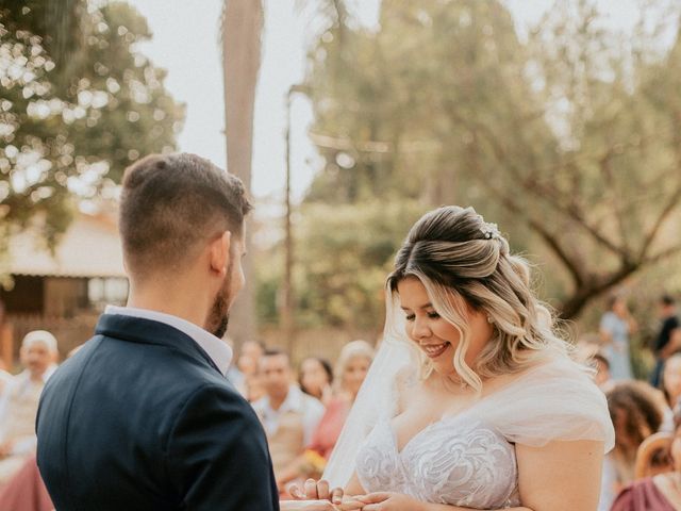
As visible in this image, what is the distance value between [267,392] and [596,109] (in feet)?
34.1

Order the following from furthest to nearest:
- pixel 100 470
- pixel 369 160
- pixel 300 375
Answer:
pixel 369 160, pixel 300 375, pixel 100 470

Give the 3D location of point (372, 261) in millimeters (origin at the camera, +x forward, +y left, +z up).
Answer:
(22828, -794, -143)

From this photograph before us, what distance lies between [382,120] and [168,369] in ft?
49.0

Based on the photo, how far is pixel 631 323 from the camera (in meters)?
15.3

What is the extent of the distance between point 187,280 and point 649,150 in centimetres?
1514

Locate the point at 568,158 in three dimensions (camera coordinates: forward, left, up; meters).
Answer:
(16.02, -3.92, 1.67)

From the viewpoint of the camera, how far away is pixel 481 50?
15797mm

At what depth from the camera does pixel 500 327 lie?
2.84 metres

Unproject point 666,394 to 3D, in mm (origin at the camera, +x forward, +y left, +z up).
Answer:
(6586, -2303, -981)

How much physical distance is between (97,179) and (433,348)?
9.91 metres

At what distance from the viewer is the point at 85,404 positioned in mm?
1717

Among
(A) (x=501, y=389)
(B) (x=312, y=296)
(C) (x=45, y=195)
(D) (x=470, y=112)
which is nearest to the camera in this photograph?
(A) (x=501, y=389)

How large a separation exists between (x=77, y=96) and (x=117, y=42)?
848 mm

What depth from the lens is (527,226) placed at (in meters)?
16.7

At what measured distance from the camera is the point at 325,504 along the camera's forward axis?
7.37 feet

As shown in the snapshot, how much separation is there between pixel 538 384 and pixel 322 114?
14.6 metres

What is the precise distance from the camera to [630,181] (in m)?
16.0

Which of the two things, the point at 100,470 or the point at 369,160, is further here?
the point at 369,160

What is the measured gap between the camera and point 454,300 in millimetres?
2828

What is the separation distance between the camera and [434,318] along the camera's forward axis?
2838 millimetres

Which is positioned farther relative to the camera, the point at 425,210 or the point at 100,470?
the point at 425,210
